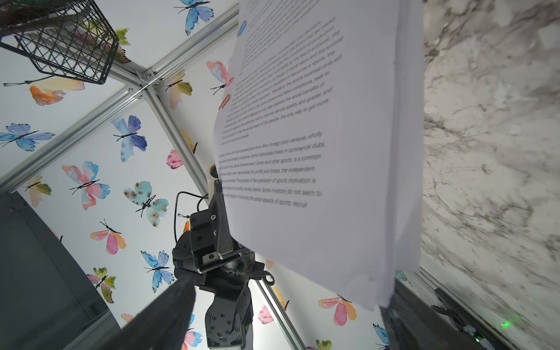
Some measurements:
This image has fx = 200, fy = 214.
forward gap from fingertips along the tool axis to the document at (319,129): 34 mm.
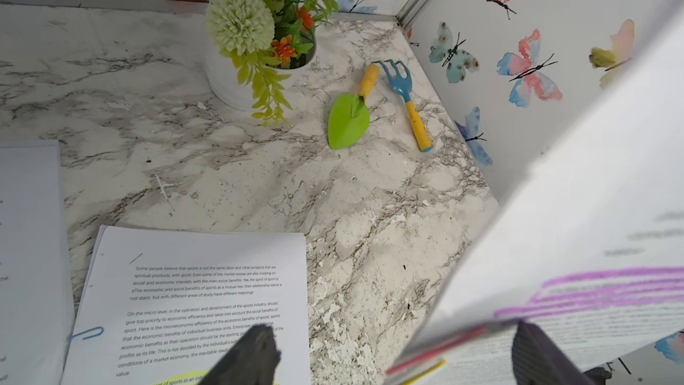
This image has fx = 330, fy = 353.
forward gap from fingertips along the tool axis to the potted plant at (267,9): 311 mm.
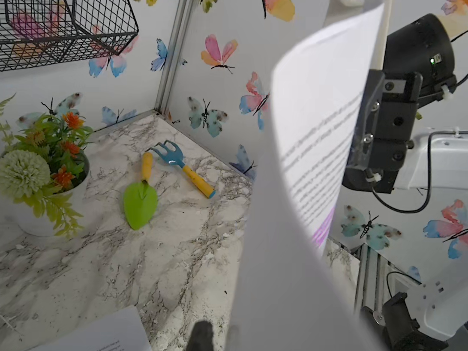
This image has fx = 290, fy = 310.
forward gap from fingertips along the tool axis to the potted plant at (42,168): 293 mm.
